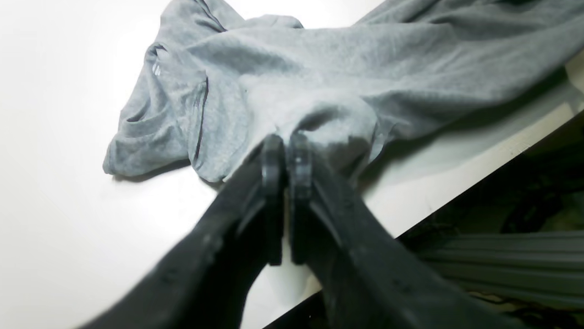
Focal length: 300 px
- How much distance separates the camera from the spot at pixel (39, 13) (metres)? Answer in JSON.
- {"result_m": 0.351}
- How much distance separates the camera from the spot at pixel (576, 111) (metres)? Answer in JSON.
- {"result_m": 0.432}
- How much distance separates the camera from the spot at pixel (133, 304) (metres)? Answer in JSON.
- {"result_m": 0.054}
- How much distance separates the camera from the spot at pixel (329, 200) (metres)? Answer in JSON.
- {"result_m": 0.081}
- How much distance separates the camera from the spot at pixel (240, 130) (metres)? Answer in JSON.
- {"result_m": 0.320}
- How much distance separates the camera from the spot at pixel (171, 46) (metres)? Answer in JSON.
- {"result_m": 0.348}
